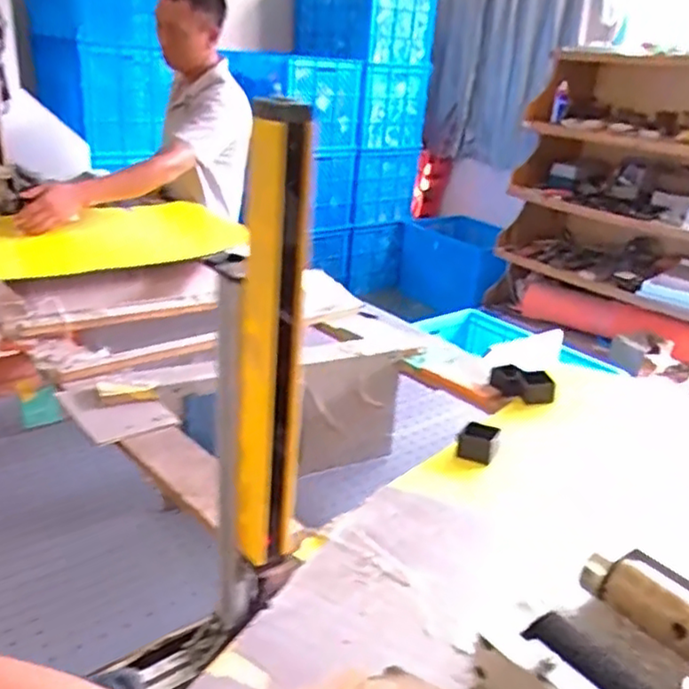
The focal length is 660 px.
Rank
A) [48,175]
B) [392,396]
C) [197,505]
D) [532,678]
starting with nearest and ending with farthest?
[532,678] < [197,505] < [392,396] < [48,175]

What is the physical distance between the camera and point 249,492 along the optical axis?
509mm

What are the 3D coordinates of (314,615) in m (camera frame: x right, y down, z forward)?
(-0.026, 0.237, 0.574)

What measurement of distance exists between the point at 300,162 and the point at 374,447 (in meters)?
0.866

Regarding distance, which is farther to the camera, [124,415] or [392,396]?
[392,396]

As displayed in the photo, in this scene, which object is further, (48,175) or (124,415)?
(48,175)

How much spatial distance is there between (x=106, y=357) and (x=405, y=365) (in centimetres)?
51.1

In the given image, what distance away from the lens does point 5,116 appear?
214.5 centimetres

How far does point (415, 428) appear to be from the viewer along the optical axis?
4.456 ft

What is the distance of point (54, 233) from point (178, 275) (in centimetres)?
52.4

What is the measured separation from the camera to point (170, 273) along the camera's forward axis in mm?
1725

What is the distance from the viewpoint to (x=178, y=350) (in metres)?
1.141

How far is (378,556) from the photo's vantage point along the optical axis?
2.136 ft

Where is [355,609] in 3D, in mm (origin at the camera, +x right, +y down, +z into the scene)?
(10, 236, 586)

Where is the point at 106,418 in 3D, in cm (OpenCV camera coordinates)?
(-33.8, 10.5, 93.6)

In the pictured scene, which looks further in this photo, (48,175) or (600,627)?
(48,175)

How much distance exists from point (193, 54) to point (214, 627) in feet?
5.568

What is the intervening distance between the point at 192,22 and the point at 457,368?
4.058 feet

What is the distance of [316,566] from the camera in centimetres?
62.8

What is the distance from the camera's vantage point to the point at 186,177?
6.556 feet

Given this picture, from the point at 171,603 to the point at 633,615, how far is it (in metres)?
0.598

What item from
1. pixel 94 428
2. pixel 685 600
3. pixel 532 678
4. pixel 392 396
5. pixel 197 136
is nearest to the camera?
pixel 532 678

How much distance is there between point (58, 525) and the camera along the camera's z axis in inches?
41.56
